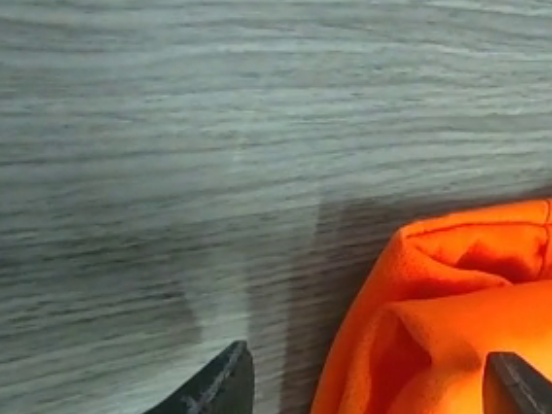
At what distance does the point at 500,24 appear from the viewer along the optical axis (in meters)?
0.185

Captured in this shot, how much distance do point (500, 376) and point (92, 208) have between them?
3.03 inches

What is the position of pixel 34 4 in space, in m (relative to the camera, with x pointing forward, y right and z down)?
(0.129, -0.037, -0.031)

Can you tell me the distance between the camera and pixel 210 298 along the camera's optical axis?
0.520ft

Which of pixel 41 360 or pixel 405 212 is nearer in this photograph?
pixel 41 360

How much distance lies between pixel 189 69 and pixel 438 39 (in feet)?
0.205

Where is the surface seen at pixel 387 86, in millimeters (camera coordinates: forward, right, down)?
(171, 25, -27)

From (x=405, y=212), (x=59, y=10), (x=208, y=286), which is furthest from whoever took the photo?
(x=405, y=212)

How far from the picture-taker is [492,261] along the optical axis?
19.5cm

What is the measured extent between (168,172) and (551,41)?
11.1cm

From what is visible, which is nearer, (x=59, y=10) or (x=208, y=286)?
(x=59, y=10)

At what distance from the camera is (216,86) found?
14.9cm

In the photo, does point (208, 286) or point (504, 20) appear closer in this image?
point (208, 286)

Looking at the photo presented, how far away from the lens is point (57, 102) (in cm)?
13.4

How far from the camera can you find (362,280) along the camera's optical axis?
180 mm

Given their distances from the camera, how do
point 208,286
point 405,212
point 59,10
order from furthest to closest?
point 405,212 → point 208,286 → point 59,10

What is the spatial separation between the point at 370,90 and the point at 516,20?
4.9cm

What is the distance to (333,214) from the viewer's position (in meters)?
0.170

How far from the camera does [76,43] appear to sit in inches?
5.26

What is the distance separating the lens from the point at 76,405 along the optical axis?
0.484 feet

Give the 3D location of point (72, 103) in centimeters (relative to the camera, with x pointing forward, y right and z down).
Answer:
(13.6, -3.3, -1.7)

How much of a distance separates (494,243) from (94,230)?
102 mm

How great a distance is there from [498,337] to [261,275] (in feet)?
0.181
